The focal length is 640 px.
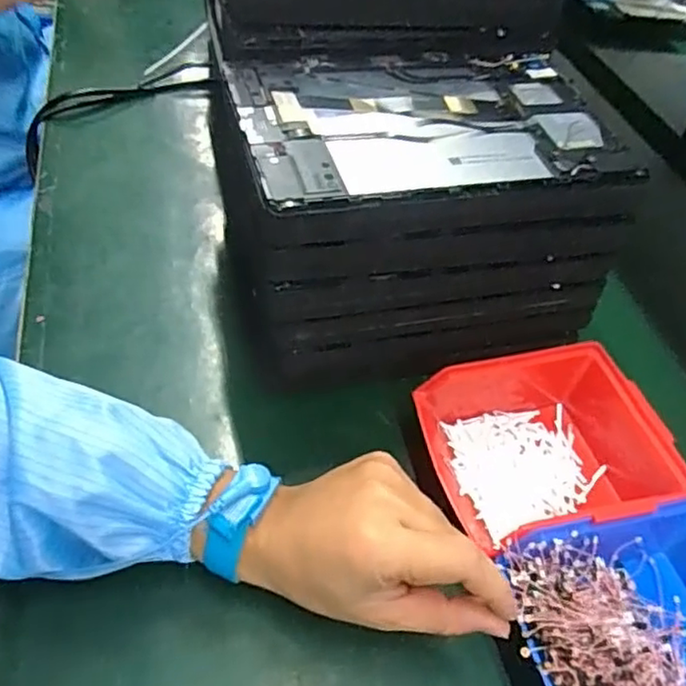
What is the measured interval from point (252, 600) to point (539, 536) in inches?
6.34

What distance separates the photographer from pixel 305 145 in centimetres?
36.3

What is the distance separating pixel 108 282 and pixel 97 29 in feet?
1.689

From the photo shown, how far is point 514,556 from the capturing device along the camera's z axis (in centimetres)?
33.9

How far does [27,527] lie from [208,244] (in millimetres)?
297

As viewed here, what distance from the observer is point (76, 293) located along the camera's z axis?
1.634 ft

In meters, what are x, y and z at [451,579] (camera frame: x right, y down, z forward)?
(0.049, 0.107, 0.290)

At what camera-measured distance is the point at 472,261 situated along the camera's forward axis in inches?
15.72

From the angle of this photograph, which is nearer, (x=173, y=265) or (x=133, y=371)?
(x=133, y=371)

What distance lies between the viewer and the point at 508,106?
0.421 m

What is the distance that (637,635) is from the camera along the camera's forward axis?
1.084 feet

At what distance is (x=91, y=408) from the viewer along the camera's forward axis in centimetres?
34.1

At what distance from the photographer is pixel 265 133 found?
1.216 feet

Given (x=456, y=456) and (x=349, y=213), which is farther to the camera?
(x=456, y=456)

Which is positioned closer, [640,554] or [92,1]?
[640,554]

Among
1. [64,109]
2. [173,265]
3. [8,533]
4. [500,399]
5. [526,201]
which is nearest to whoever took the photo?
[8,533]

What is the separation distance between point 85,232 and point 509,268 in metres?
0.359

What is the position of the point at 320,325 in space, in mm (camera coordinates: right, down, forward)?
(-14, -11, 404)

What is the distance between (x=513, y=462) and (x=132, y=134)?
1.640 feet

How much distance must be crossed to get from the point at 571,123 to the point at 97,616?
41.1 centimetres

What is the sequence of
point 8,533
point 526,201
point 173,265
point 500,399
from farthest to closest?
point 173,265, point 500,399, point 526,201, point 8,533

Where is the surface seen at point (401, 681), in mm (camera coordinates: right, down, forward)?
(31, 181, 342)

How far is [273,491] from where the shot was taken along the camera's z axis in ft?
1.138
